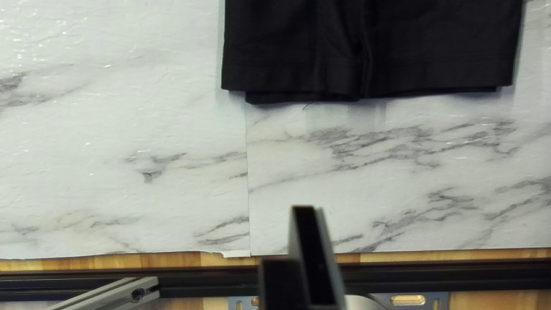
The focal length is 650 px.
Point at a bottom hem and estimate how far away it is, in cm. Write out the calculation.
Pixel: (372, 87)
Edge pixels: (222, 84), (512, 78)
Size in pixels = √((512 − 222)² + (84 − 78)²) = 290 px
True size ≈ 21.0 cm
Depth = focal length × true size ÷ size in pixels = 650 × 21.0 ÷ 290 = 47.1 cm
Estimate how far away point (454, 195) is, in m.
0.519
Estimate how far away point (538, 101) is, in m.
0.492
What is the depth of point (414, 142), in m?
0.505
